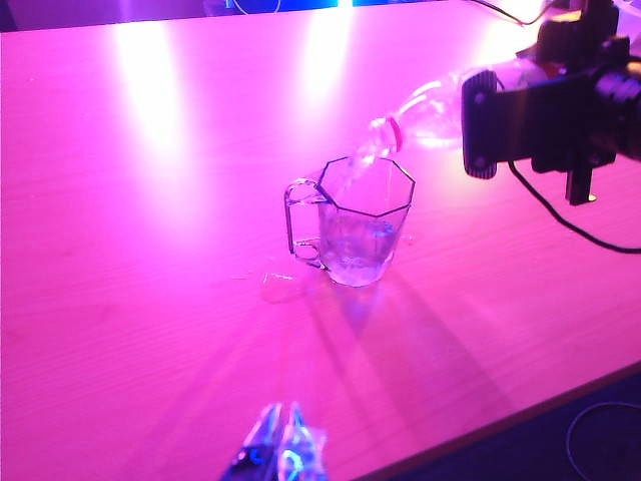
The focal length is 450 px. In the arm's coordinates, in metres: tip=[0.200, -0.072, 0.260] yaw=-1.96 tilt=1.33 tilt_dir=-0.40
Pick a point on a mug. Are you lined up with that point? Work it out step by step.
Mug: at (358, 233)
Going straight down, the gripper lands: below the image
Error right in the image ≈ 0.035 m
Error up in the image ≈ 0.233 m
Image right, in the arm's axes = (cos(yaw), sin(yaw)) = (cos(-1.96), sin(-1.96)) = (-0.379, -0.925)
Image up, in the arm's axes = (-sin(yaw), cos(yaw)) = (0.925, -0.379)
Move = error right × image right + error up × image up = 0.035 × (-0.379, -0.925) + 0.233 × (0.925, -0.379) = (0.202, -0.121) m
Target = tip + move = (0.200, -0.072) + (0.202, -0.121) = (0.402, -0.193) m
Distance to move = √(0.202² + (-0.121)²) = 0.235 m
Lined up (within 0.02 m)? 0.235 ≥ 0.02, so no
